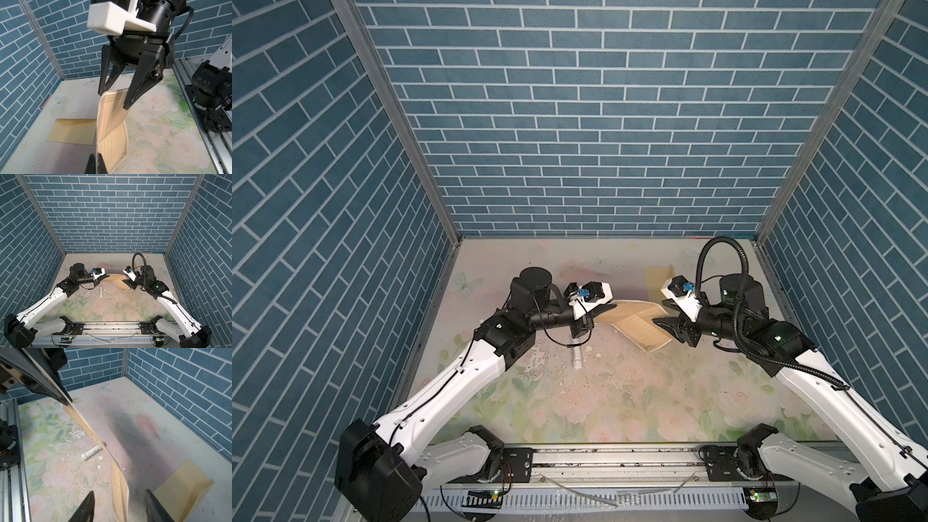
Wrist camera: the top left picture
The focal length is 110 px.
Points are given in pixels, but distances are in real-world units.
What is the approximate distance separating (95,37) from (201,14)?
0.488 metres

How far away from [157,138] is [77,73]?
25.96 inches

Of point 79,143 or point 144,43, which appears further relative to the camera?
point 79,143

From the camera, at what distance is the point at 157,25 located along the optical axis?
185mm

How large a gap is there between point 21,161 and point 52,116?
216mm

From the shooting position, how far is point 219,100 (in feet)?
1.369

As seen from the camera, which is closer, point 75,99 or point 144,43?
point 144,43

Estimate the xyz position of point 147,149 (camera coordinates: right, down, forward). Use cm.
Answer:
(9.6, 18.9, 37.8)

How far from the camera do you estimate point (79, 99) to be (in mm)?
606

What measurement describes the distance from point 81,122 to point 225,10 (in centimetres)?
74.2

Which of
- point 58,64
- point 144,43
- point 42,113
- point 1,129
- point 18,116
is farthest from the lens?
point 58,64

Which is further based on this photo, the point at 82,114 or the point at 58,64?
the point at 58,64

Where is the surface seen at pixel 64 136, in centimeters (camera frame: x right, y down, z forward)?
(-22.0, 19.9, 44.7)

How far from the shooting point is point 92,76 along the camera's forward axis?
2.735ft

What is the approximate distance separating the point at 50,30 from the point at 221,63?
2.541 feet

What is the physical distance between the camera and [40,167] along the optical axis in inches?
14.31

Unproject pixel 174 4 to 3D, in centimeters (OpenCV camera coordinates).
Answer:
(8.3, -11.3, 19.4)

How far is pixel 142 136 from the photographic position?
412 mm

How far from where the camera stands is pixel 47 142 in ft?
1.426

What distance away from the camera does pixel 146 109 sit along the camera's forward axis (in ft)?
1.624

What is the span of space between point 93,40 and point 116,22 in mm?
603

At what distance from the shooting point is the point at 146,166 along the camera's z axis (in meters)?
0.344

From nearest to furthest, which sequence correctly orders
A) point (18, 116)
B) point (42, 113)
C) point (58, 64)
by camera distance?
1. point (18, 116)
2. point (42, 113)
3. point (58, 64)
